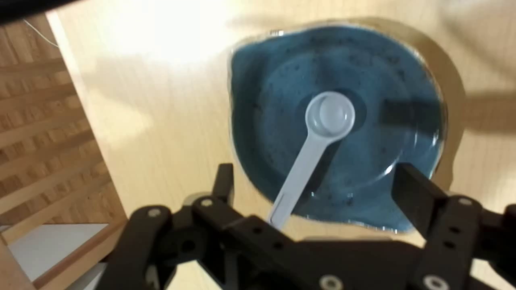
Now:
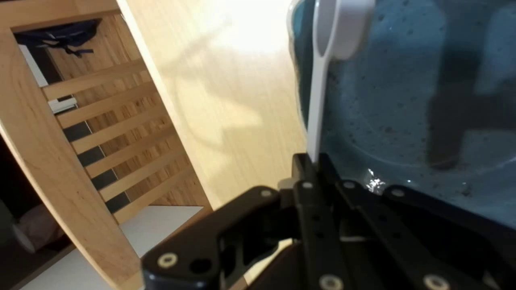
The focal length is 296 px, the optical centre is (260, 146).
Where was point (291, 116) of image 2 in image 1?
[220, 136]
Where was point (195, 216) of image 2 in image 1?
[99, 234]
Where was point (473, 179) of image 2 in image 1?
[354, 191]
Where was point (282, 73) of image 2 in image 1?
[215, 99]
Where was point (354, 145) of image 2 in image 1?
[272, 163]
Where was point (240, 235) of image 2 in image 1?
on the gripper
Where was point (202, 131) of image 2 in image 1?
[127, 144]
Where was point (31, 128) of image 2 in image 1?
out of view
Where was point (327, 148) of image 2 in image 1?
[250, 165]
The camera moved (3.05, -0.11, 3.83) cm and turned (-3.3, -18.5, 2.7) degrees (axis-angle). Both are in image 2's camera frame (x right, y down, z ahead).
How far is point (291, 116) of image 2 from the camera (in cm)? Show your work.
Same point in image 1: (220, 136)
Lens distortion: small
Without the rotation = (220, 136) rotated by (3.3, 18.5, -2.7) degrees = (316, 118)
Parallax in x = 316 - 291 = 25 px
Pixels from centre = 316 - 260 = 56 px
Depth = (focal length * move right - pixels from centre * move ahead) / parallax = (296 * 3.05 - 56 * 3.83) / 25 = (902.8 - 214.48) / 25 = 688.32 / 25 = 27.5 cm
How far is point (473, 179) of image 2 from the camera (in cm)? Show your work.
Same point in image 1: (354, 191)
Lens distortion: small
Without the rotation = (354, 191) rotated by (3.3, 18.5, -2.7) degrees = (477, 172)
Parallax in y = 172 - 179 = -7 px, too small to triangulate
Depth ~ 21.6 cm
